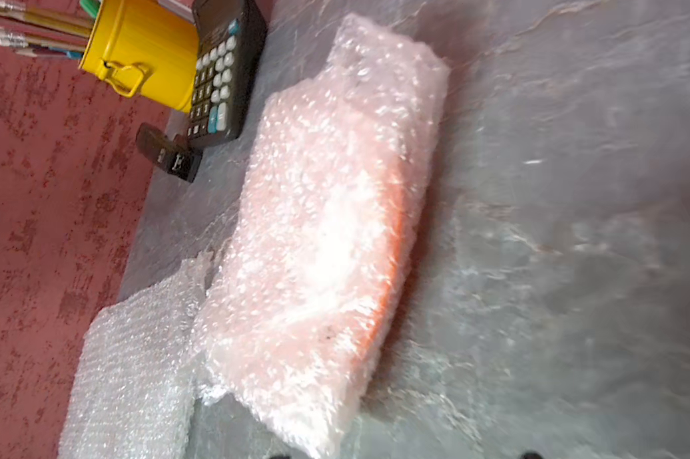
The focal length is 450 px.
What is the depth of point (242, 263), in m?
0.24
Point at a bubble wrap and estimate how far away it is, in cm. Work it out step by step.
Position in the image: (299, 308)
Edges: (261, 420), (387, 30)
Apparent size = √((387 − 261)² + (420 − 30)²) = 410 px
Physical size ≈ 16.4 cm
Depth = focal length × physical size / apparent size = 450 × 16.4 / 410 = 18.0 cm
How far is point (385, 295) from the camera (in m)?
0.18
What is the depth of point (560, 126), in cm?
16.4
